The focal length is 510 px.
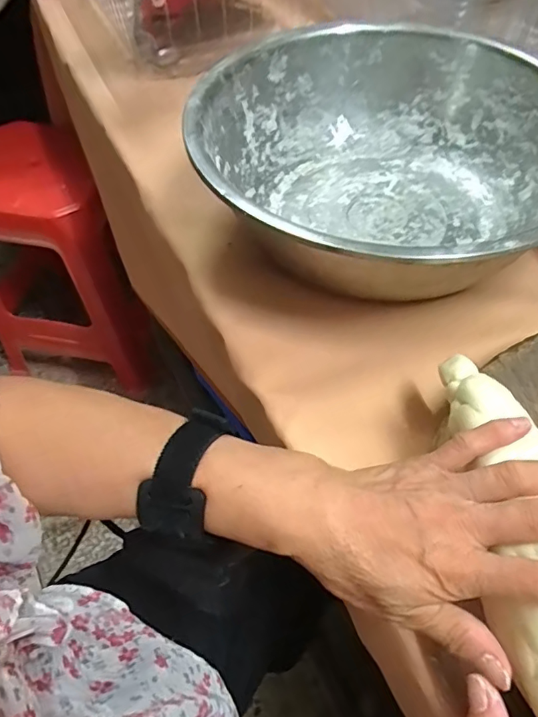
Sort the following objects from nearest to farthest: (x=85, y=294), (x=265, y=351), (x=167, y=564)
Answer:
1. (x=167, y=564)
2. (x=265, y=351)
3. (x=85, y=294)

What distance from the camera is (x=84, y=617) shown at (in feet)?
1.192

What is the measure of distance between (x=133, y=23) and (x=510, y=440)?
2.402 feet

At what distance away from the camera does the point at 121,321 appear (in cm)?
112.8

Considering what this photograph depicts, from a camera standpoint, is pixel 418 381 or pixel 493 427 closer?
pixel 493 427

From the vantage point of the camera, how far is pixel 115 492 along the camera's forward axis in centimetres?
25.8

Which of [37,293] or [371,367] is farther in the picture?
[37,293]

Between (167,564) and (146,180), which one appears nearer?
(167,564)

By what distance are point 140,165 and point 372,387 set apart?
356 mm

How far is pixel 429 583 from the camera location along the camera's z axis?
0.222 meters

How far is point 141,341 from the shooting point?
117.5 cm

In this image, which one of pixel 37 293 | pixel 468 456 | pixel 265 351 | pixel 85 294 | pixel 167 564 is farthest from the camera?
pixel 37 293

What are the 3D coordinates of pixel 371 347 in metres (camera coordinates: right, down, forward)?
(0.082, -0.007, 0.400)

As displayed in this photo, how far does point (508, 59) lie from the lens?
0.503 m

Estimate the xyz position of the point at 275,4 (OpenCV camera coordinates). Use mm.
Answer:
(11, -500, 763)

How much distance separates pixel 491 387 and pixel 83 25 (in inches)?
33.75

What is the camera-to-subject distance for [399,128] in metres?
0.576

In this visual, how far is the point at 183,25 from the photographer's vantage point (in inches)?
28.21

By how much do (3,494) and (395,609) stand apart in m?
0.195

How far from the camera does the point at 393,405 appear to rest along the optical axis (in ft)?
1.253

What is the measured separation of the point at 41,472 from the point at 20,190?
2.784ft

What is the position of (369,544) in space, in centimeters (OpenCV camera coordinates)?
(4.8, 8.9, 23.5)

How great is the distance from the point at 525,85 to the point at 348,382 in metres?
0.353
